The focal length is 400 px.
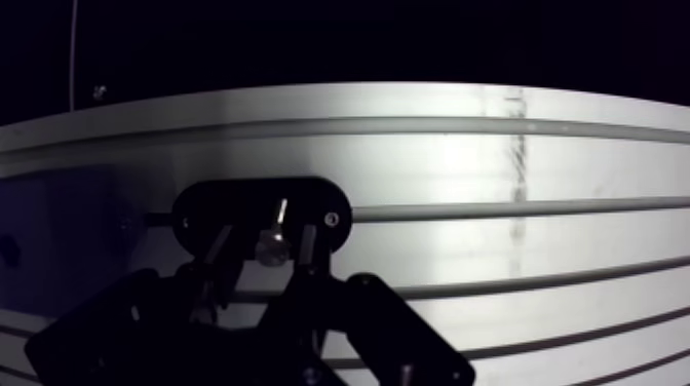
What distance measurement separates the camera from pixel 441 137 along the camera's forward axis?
8.43 inches

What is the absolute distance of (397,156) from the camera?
0.22m

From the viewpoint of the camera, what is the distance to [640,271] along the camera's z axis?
23.4 cm

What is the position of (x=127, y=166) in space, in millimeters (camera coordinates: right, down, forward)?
(-132, -23, 218)

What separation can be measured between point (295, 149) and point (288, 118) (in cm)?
1.8

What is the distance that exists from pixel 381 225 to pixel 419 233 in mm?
23

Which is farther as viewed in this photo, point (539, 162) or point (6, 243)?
point (539, 162)

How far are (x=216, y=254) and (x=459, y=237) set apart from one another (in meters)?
0.14

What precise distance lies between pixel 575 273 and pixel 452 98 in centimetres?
15.0

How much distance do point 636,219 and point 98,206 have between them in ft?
1.16

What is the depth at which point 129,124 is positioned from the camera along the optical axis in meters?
0.21

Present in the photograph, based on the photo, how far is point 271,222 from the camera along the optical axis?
19.3 cm

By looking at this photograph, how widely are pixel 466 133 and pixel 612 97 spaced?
11.2 cm

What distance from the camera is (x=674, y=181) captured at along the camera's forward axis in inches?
8.54

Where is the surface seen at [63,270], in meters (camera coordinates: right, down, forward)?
(-0.142, 0.034, 0.162)

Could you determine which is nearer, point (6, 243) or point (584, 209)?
point (6, 243)

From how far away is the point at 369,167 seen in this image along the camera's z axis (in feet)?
0.71

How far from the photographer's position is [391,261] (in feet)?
0.75

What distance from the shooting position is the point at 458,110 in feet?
0.69

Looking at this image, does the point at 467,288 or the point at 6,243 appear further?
the point at 467,288

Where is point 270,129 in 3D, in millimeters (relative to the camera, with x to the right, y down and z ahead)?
(-40, -42, 218)
